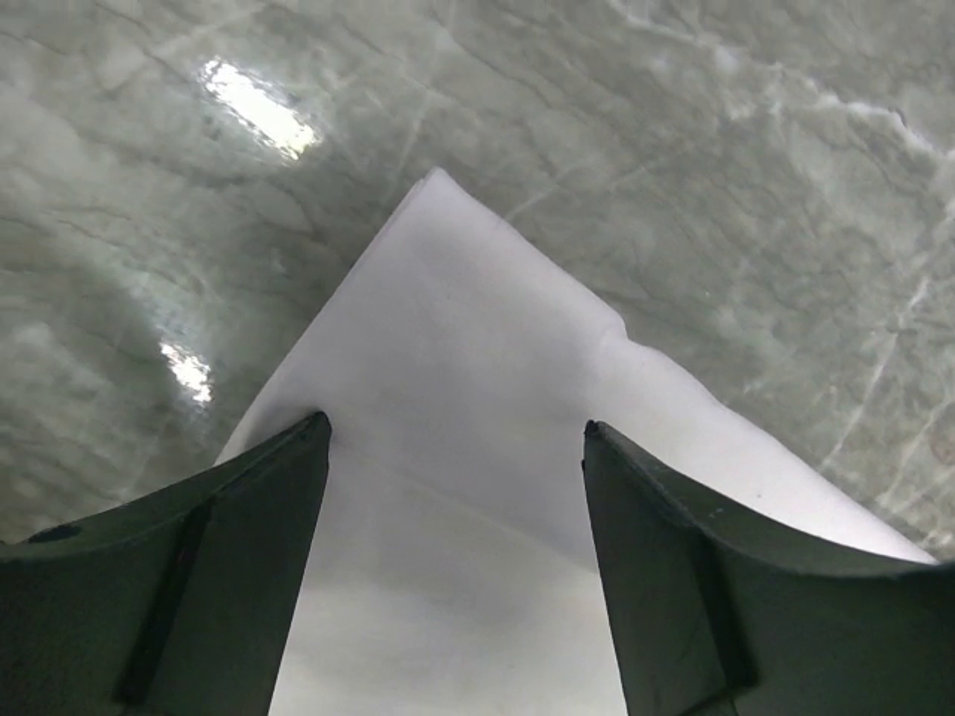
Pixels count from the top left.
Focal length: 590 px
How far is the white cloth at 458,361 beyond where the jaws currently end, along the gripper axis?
About 18 millimeters, forward only.
